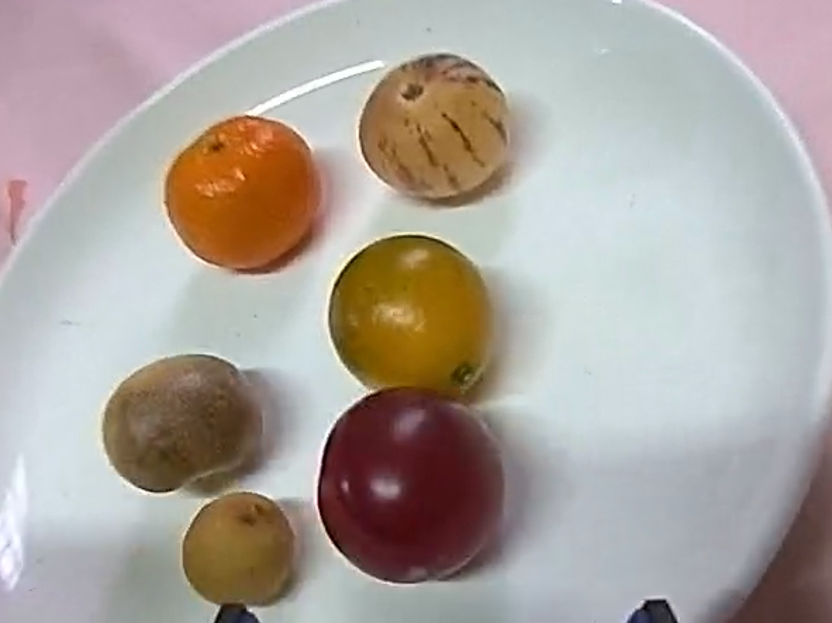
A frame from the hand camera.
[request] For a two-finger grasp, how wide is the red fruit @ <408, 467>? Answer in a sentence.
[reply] That'd be about 3.7 cm.
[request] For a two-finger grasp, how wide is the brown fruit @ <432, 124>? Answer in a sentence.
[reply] That'd be about 4.0 cm.
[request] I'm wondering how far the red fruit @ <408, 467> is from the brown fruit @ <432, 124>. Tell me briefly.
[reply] Somewhere around 10.0 cm.
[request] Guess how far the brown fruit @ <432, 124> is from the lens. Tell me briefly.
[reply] 21.8 cm.
